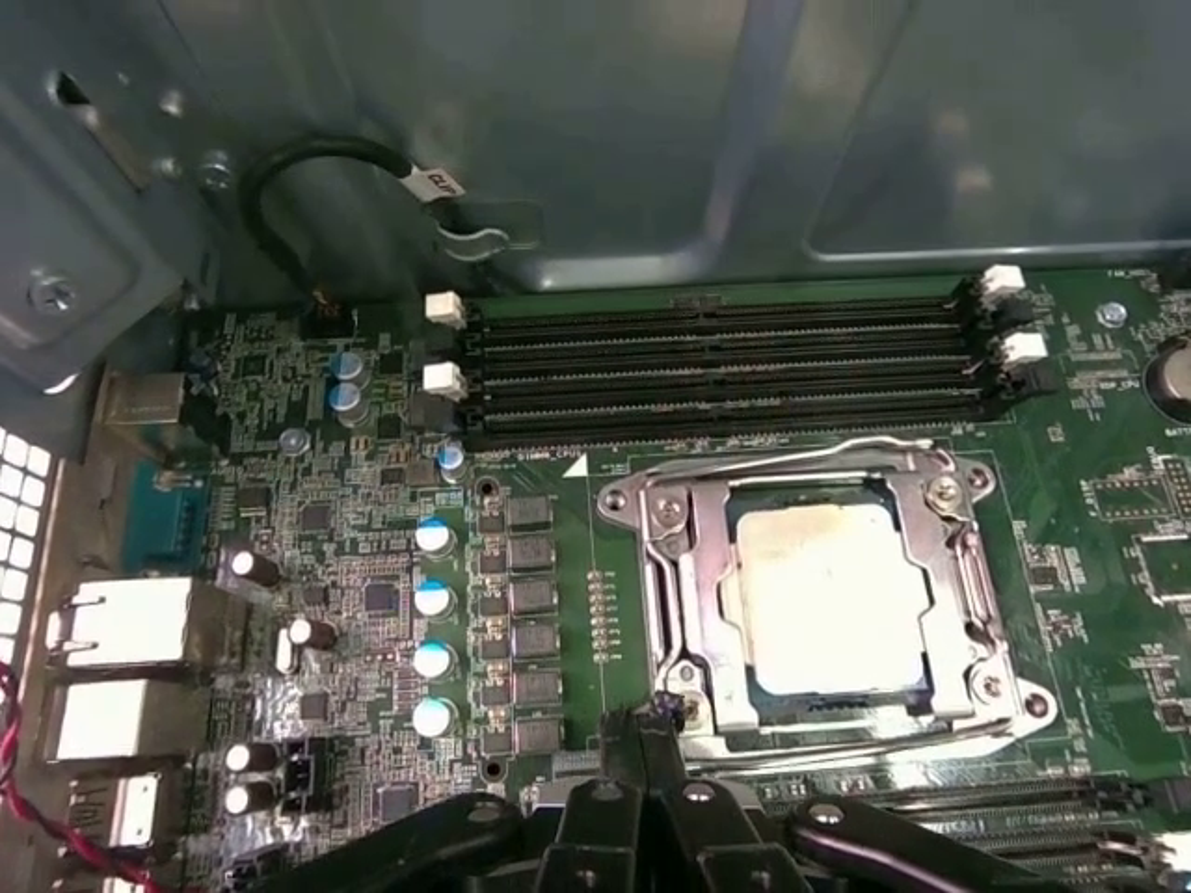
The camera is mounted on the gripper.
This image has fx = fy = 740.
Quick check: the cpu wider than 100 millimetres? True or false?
false
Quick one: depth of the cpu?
about 174 millimetres
